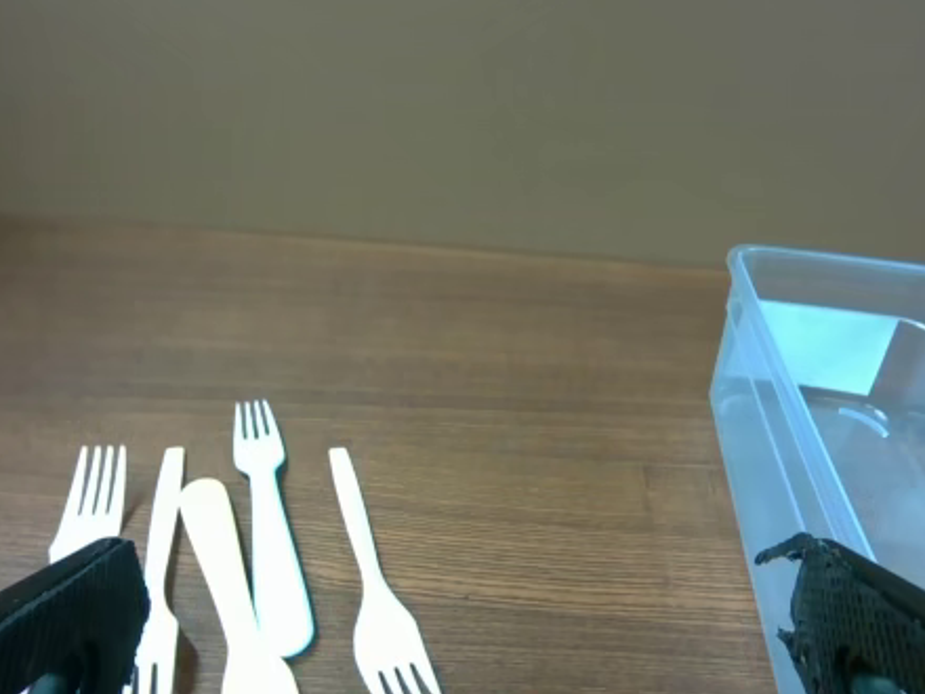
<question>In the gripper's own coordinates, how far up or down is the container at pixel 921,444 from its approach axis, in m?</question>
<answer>It's 0.169 m down in the gripper's frame.</answer>
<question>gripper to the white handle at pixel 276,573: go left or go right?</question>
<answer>Left, I think.</answer>
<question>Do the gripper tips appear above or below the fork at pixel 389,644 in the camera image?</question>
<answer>In the camera image, the gripper tips are above the fork at pixel 389,644.</answer>
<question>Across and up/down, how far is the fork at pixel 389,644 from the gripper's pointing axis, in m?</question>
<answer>Move the gripper 0.032 m left and 0.158 m down.</answer>
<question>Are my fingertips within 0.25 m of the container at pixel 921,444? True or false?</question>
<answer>False</answer>
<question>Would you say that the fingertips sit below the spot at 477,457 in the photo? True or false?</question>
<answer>True.</answer>
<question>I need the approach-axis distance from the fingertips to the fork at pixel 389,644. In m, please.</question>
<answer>0.116 m along the approach axis.</answer>
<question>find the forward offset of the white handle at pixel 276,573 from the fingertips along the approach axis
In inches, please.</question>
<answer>Approx. 5.7 in.</answer>
